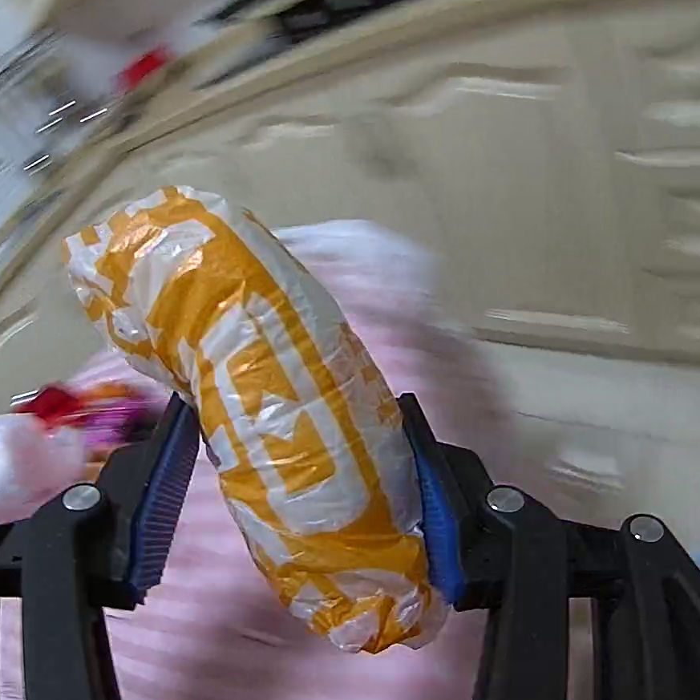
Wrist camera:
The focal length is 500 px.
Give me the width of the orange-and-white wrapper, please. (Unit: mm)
I'd estimate 40mm.
